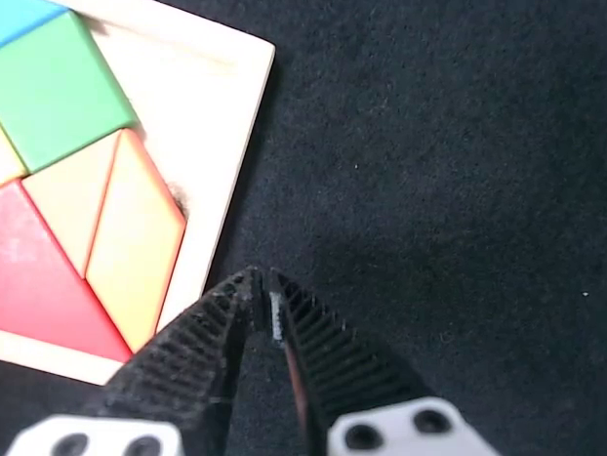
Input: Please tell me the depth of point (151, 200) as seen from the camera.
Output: Around 0.139 meters.
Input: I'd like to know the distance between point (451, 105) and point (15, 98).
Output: 0.139 meters
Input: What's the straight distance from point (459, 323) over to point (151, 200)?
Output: That's roughly 0.116 meters.
